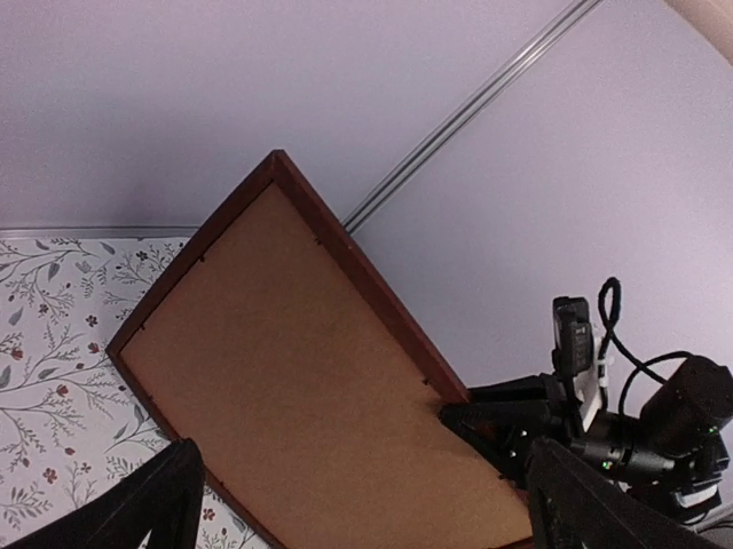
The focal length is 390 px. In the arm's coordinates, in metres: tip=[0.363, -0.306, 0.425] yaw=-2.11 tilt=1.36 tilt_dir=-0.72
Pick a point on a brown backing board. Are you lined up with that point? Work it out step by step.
Brown backing board: at (270, 349)
Spot straight below the gripper: (117, 532)
Gap right in the image ~ 0.041 m
Gap up in the image ~ 0.155 m
Image right, in the arm's axes = (cos(yaw), sin(yaw)) = (cos(-2.11), sin(-2.11)) = (-0.513, -0.858)
Image up, in the arm's axes = (-sin(yaw), cos(yaw)) = (0.858, -0.513)
Move = gap right * image right + gap up * image up = 0.041 * (-0.513, -0.858) + 0.155 * (0.858, -0.513) = (0.112, -0.115) m
New position = tip + move = (0.363, -0.306) + (0.112, -0.115) = (0.475, -0.421) m
Length of the move = sqrt(0.112**2 + (-0.115)**2) = 0.161 m
Lined up (within 0.02 m)? 0.161 >= 0.02, so no
